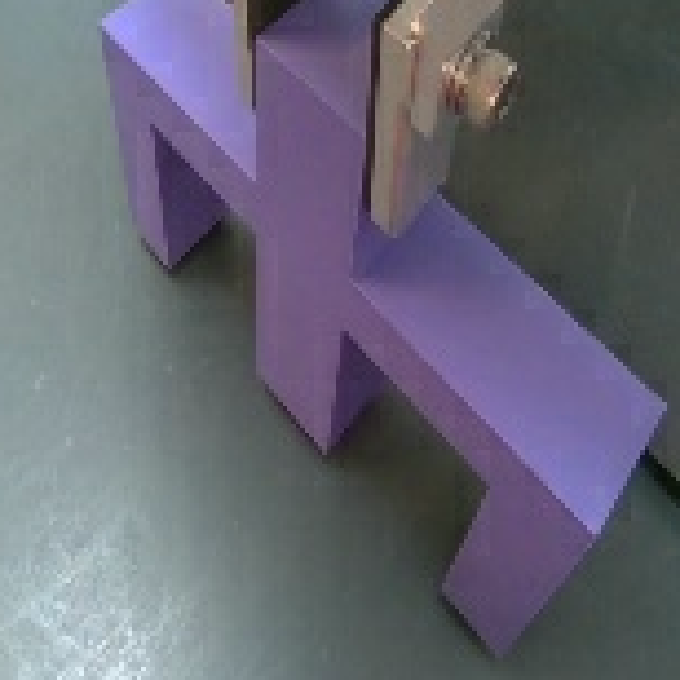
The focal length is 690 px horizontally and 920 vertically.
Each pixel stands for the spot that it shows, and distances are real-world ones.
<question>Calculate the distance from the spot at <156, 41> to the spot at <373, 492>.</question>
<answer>Around 11.8 cm.</answer>
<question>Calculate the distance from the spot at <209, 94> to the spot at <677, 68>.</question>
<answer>Around 14.2 cm.</answer>
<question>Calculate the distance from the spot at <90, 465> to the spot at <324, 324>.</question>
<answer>Around 8.4 cm.</answer>
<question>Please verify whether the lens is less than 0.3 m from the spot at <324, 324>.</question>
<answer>Yes.</answer>
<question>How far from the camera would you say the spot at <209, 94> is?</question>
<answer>Its depth is about 17.4 cm.</answer>
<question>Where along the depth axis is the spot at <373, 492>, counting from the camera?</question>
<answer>Roughly 21.5 cm.</answer>
